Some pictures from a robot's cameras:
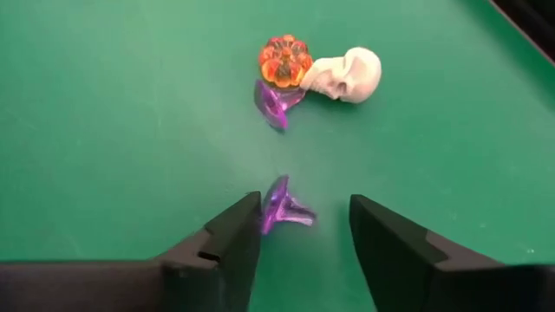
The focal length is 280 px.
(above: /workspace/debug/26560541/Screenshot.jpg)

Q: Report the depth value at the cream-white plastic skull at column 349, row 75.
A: 12 cm
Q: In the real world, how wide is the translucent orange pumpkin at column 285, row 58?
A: 2 cm
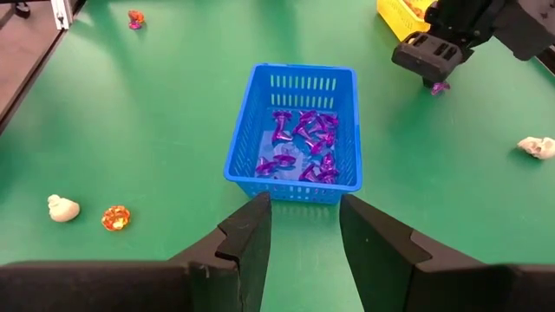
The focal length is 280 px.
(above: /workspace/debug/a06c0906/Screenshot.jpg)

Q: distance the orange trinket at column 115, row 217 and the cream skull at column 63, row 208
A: 5 cm
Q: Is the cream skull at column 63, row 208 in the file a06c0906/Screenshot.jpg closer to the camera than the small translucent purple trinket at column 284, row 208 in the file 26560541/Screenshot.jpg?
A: no
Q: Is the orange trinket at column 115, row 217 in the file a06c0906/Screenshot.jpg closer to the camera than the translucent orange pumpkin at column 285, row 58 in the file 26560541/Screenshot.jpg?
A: no
